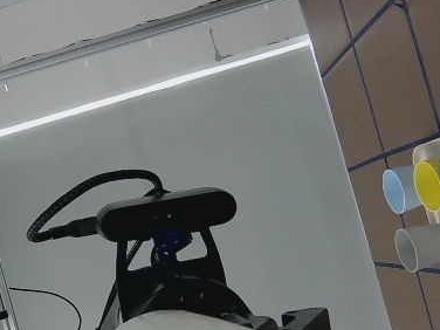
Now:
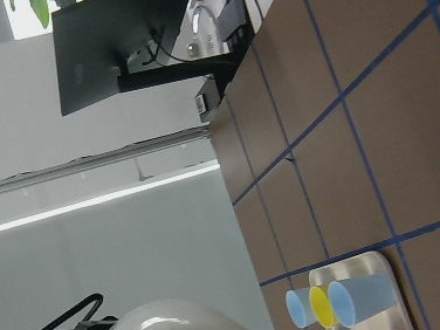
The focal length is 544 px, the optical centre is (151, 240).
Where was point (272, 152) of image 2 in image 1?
[376, 0]
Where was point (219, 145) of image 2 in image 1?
[309, 2]
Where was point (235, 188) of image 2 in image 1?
[326, 54]
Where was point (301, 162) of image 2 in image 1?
[414, 7]
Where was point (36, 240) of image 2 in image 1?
[105, 126]
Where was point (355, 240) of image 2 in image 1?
out of view
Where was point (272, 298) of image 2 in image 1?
[363, 183]
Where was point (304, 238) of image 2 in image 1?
[410, 107]
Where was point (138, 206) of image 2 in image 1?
[213, 89]
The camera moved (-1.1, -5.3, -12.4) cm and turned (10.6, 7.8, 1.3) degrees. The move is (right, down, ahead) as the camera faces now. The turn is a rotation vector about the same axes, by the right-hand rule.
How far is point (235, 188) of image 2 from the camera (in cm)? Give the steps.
Match in image 1: (326, 54)
Lens distortion: small
Without the rotation = (326, 54) rotated by (-10.6, -7.8, -1.3) degrees = (239, 162)
Disparity in y = 162 − 188 = -26 px
Pixels from centre = 162 − 240 = -78 px
Depth = (focal length × move down − pixels from centre × move ahead) ÷ disparity = (544 × (-5.3) − (-78) × (-12.4)) ÷ (-26) = (-2883.2 − 967.2) ÷ (-26) = -3850.4 ÷ (-26) = 148.1 cm
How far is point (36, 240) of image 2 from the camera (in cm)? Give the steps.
Match in image 1: (105, 126)
Lens distortion: small
Without the rotation = (105, 126) rotated by (-10.6, -7.8, -1.3) degrees = (29, 229)
Disparity in y = 229 − 240 = -11 px
Pixels from centre = 229 − 240 = -11 px
Depth = (focal length × move down − pixels from centre × move ahead) ÷ disparity = (544 × (-5.3) − (-11) × (-12.4)) ÷ (-11) = (-2883.2 − 136.4) ÷ (-11) = -3019.6 ÷ (-11) = 274.5 cm
